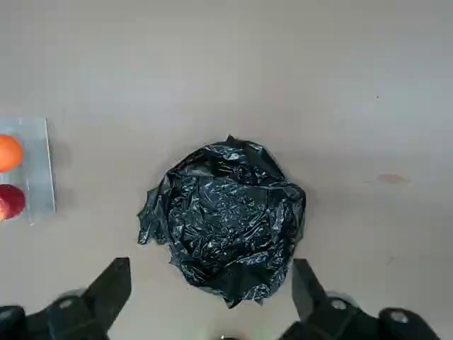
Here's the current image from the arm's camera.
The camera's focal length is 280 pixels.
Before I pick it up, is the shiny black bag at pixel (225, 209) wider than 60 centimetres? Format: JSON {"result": false}
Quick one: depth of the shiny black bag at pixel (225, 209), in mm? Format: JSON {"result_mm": 647}
